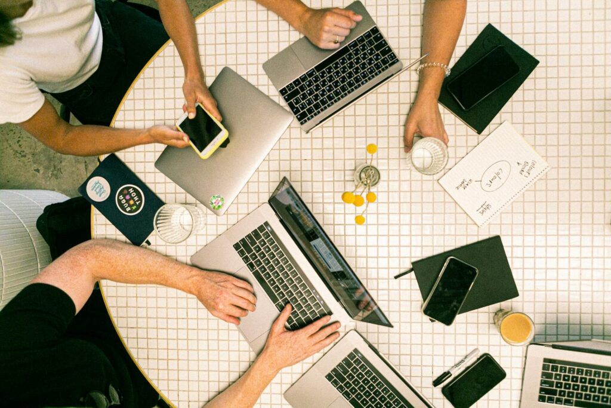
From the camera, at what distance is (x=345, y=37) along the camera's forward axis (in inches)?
43.3

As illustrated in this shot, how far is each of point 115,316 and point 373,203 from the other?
2.96 feet

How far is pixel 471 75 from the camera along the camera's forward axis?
107cm

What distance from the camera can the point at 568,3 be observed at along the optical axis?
3.51 ft

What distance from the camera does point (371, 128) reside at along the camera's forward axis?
1127 millimetres

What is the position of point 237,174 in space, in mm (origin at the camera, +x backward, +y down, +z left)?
(-1131, -89, 209)

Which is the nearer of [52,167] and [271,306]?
[271,306]

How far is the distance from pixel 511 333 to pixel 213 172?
96 centimetres

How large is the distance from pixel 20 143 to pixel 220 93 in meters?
1.57

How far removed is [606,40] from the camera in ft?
3.50

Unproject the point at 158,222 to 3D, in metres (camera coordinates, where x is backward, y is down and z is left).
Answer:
(-1.15, 0.06, 0.46)

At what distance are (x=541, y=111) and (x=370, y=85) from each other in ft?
1.65

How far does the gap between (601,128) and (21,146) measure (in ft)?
8.55

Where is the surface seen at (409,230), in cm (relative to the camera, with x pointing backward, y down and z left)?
(-112, 8, -31)

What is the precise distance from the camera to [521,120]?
108 cm

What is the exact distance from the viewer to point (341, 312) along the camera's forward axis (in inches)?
43.1

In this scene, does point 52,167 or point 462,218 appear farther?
point 52,167

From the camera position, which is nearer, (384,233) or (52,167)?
(384,233)

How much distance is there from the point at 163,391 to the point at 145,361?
0.11m

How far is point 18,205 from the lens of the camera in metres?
1.42

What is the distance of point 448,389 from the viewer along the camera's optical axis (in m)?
1.09
